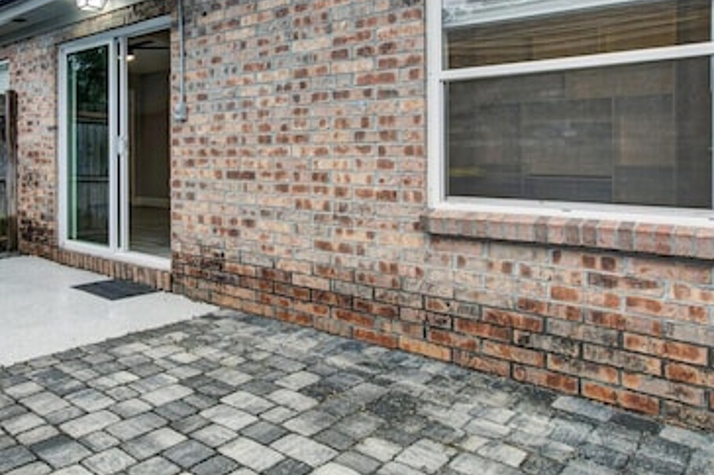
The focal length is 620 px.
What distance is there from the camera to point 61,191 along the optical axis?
6375 mm

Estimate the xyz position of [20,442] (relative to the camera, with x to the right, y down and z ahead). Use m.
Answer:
(-1.36, 0.83, 2.42)

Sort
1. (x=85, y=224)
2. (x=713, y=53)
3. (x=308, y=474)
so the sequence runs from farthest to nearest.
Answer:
(x=85, y=224) → (x=713, y=53) → (x=308, y=474)

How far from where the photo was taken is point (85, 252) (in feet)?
20.0

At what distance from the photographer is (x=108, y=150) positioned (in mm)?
5885

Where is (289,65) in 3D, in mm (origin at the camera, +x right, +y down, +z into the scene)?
(-469, -1182, 4174)

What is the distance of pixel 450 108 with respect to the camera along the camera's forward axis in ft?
12.0

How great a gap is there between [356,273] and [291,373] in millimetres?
867

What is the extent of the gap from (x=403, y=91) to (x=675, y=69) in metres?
1.33

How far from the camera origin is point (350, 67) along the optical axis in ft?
12.7

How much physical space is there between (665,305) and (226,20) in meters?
3.33

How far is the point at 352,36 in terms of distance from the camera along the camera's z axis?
385cm

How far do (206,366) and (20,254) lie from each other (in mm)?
4638

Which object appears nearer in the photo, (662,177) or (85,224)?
(662,177)

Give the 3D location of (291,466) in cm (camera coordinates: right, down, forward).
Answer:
(-26, 84, 241)

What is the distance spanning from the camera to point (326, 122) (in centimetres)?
403

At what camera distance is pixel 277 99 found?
4.26 meters

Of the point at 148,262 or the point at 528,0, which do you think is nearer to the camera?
the point at 528,0

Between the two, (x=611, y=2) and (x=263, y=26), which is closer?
(x=611, y=2)

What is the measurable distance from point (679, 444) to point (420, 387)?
106cm

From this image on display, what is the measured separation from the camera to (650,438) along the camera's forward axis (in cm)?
289

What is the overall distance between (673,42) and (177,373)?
9.40 feet

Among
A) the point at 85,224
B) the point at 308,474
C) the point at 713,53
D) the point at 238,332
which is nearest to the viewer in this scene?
the point at 308,474
